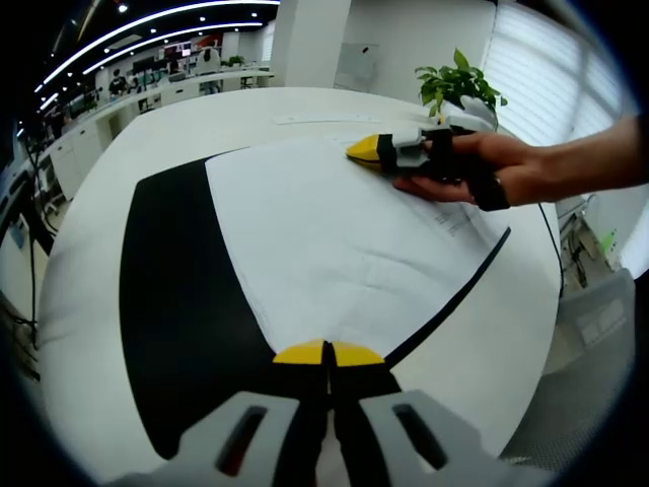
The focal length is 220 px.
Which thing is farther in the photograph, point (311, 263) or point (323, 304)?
point (311, 263)

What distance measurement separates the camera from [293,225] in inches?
7.26

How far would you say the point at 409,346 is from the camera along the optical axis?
129mm

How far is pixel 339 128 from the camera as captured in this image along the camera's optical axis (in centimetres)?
40.0

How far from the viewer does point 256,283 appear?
14.3 cm

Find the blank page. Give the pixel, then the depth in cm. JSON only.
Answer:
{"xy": [325, 232], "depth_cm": 18.3}

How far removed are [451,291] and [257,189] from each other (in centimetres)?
21.2

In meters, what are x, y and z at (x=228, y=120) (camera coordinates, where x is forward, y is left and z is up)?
(0.382, 0.218, 0.274)

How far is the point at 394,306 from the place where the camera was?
142 mm

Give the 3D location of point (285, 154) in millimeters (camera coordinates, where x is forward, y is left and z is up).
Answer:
(274, 57, 122)

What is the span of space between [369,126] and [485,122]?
0.334 metres

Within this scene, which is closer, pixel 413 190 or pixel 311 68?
pixel 413 190

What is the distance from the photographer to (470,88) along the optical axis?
20.56 inches

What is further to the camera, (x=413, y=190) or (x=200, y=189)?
(x=413, y=190)

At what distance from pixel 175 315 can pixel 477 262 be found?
0.887ft

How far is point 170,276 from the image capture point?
13.4 cm

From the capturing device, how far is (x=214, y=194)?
0.667 feet

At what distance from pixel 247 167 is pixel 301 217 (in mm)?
115

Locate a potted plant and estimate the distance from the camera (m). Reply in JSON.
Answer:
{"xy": [457, 84], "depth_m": 0.535}
